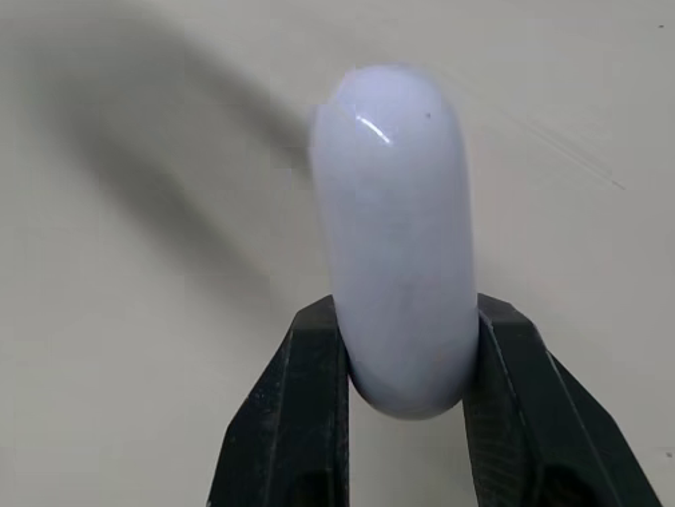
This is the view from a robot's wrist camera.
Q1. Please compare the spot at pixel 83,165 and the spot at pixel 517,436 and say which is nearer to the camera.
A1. the spot at pixel 517,436

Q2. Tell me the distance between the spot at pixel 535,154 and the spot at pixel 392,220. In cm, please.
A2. 17.9 centimetres

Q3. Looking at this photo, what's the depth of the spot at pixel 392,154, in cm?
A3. 6.6 centimetres

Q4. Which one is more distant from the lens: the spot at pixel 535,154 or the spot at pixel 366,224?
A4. the spot at pixel 535,154

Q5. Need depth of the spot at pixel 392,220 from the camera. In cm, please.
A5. 6.7 centimetres

